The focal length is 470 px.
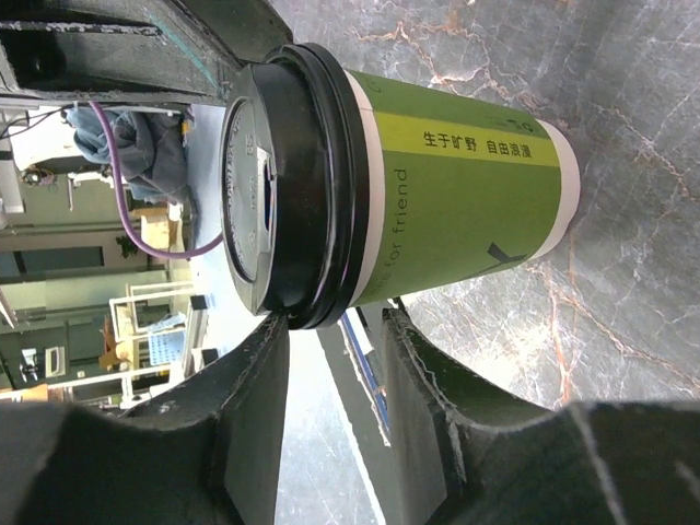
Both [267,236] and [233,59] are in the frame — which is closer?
[267,236]

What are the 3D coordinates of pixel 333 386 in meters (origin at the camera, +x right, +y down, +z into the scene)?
(-0.014, 0.101, 0.383)

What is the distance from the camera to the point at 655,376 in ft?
0.524

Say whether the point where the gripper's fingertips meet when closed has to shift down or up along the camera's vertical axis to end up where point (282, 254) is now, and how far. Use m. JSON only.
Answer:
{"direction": "up", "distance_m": 0.019}

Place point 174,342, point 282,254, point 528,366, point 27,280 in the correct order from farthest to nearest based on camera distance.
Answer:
point 27,280
point 174,342
point 528,366
point 282,254

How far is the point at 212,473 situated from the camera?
5.8 cm

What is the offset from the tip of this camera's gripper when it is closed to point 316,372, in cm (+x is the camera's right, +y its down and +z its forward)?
(-2.5, 7.9, 26.2)

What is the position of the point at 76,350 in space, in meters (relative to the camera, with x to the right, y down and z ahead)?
(-2.968, 0.953, 5.030)

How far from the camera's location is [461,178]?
0.142 m

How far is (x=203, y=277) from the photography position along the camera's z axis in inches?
32.47

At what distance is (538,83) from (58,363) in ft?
19.155

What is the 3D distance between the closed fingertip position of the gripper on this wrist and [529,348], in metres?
0.102

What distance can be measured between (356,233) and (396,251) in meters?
0.017

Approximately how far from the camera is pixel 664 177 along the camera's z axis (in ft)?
0.500

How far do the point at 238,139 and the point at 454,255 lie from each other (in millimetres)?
77

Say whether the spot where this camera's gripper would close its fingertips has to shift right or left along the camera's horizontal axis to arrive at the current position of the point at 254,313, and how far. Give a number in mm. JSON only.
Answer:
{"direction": "left", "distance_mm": 25}

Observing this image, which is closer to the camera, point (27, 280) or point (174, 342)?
point (174, 342)

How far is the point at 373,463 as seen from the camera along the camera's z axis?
1.094ft

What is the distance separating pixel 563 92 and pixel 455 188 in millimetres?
78

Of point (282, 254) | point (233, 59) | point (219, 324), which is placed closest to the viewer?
point (282, 254)

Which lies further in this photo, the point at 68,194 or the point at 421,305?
the point at 68,194

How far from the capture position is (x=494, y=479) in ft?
0.167

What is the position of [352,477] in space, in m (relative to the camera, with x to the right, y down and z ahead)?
(0.002, 0.167, 0.367)

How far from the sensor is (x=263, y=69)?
13.2 cm

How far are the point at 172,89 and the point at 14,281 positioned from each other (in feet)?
19.332

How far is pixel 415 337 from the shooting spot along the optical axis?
11.5 cm
